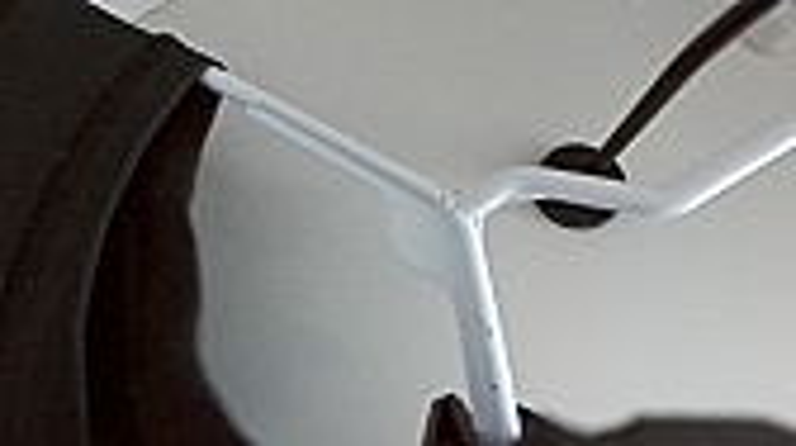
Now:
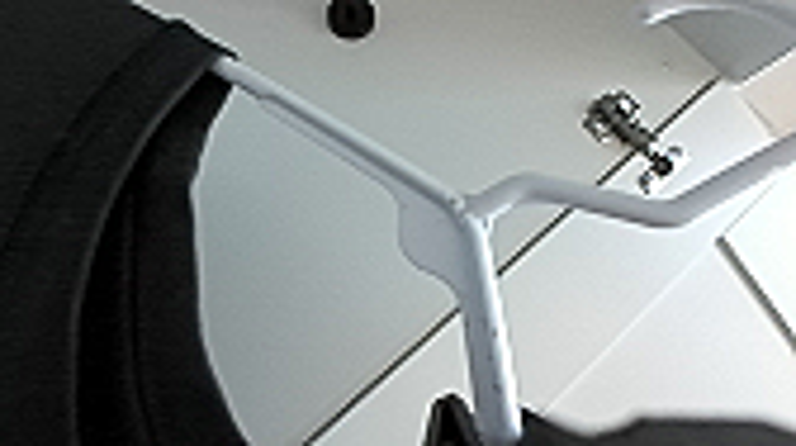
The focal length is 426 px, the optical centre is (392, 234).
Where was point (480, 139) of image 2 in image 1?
[693, 274]
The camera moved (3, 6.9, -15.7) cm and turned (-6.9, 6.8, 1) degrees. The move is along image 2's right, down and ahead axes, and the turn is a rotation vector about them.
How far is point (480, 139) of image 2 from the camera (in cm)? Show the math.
In image 1: (693, 274)
Lens distortion: small
Without the rotation = (693, 274) rotated by (6.9, -6.8, -1) degrees = (622, 217)
Disparity in x = 622 - 480 = 142 px
Pixels from centre = 622 - 392 = 230 px
Depth = (focal length × move right - pixels from centre × move ahead) / disparity = (426 × 3 - 230 × (-15.7)) / 142 = (1278 - (-3611)) / 142 = 4889 / 142 = 34.4 cm
